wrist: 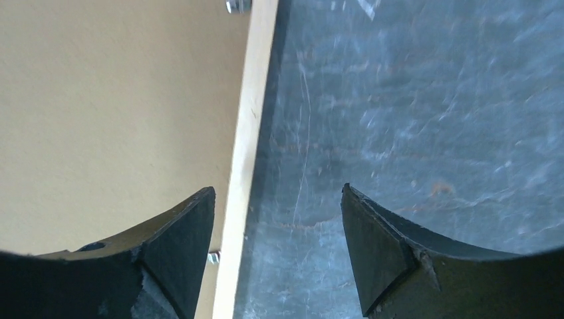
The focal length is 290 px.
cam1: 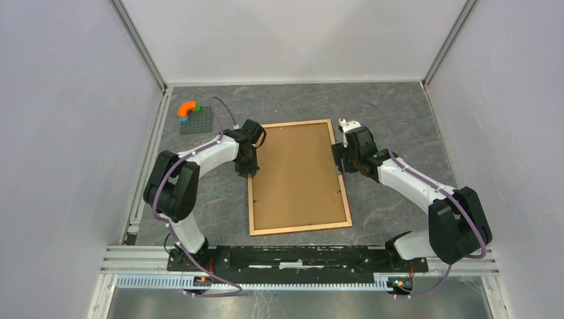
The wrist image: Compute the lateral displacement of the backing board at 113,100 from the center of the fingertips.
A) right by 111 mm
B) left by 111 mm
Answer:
B
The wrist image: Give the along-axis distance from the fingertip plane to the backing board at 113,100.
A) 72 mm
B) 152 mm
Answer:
A
